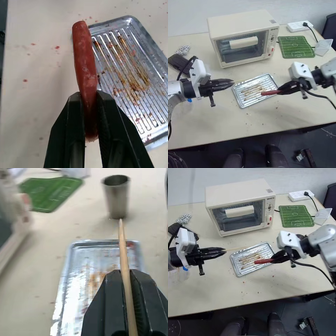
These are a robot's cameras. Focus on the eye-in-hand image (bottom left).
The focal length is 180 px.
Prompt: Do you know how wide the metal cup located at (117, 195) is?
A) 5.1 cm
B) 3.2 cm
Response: A)

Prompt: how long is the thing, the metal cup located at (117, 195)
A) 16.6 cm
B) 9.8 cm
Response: B)

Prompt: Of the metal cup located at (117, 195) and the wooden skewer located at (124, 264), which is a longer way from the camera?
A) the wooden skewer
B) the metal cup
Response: B)

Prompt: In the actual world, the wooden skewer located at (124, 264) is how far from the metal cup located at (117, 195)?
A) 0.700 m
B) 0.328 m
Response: B)

